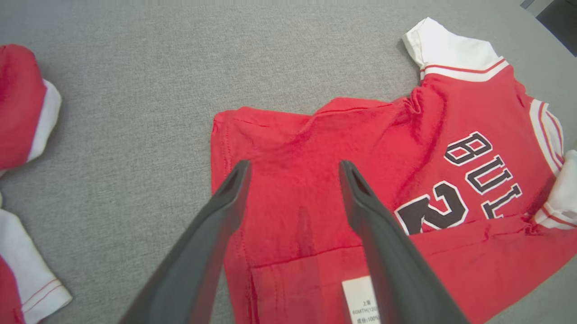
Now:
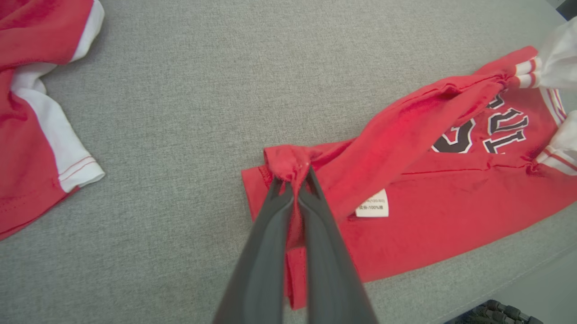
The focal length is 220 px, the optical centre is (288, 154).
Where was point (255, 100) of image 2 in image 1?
hidden
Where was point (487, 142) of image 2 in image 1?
[485, 205]
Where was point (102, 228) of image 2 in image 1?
out of view
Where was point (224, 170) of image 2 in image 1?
hidden
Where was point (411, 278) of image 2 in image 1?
out of view
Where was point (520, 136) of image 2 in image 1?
[517, 191]
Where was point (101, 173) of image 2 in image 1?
[68, 298]
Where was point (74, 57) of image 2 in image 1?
[29, 158]
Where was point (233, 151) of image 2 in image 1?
hidden
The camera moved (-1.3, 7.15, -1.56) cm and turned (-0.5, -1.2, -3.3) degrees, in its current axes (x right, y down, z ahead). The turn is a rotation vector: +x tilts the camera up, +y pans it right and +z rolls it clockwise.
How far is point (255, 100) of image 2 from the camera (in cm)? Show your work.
In image 1: hidden, so can't triangulate
Depth ≈ 19.4 cm
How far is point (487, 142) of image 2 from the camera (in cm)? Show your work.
In image 1: (485, 205)
Lens distortion: too large to triangulate
Depth ≈ 21.9 cm
